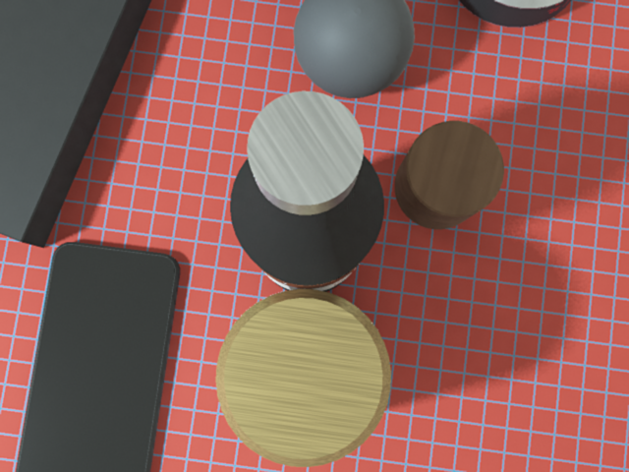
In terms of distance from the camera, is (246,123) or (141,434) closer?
(141,434)

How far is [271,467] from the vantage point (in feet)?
1.300

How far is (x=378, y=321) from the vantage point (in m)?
0.406

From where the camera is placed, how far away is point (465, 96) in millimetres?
422

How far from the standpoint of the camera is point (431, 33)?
1.399 ft

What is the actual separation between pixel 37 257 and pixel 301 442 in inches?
8.19

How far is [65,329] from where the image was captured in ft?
1.301

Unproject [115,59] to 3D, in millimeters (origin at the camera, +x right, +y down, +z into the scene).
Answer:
(-115, -102, 408)

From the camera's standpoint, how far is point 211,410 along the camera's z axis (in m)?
0.400

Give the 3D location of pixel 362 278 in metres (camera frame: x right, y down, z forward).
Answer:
(0.028, 0.025, 0.409)

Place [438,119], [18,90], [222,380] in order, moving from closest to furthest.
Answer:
1. [222,380]
2. [18,90]
3. [438,119]

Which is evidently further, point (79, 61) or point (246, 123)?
point (246, 123)

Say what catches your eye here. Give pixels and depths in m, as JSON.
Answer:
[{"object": "ball", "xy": [353, 44], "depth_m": 0.360}, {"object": "bottle", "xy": [306, 183], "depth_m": 0.181}]

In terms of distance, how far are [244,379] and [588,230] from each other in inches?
9.14

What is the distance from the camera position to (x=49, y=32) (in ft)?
1.282

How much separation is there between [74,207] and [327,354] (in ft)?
0.652

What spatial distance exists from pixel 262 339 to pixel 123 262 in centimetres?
14.0

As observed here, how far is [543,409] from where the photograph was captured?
15.78 inches
